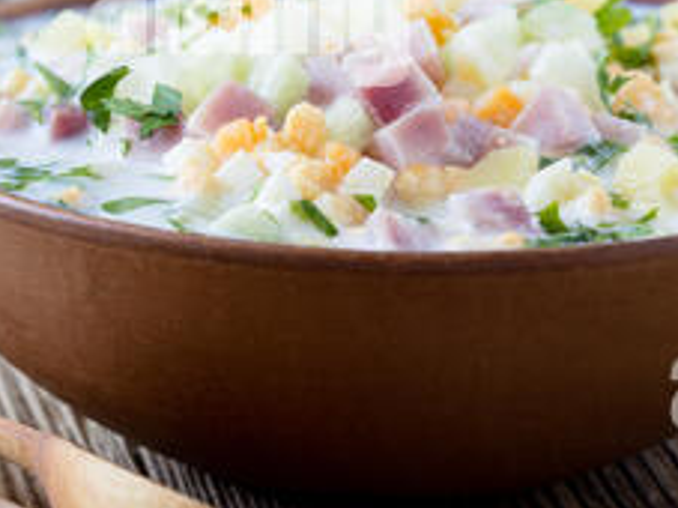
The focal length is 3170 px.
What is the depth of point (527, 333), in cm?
52.2
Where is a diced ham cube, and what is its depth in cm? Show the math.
Position in the image: (392, 88)
Edge pixels: (353, 82), (437, 91)
Apparent size = √((437 - 353)² + (91 - 82)²) = 84 px
Actual size ≈ 1.5 cm
Distance = focal length · actual size / apparent size = 3170 · 1.5 / 84 = 56.6 cm
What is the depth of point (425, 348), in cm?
52.2
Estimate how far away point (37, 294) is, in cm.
54.8
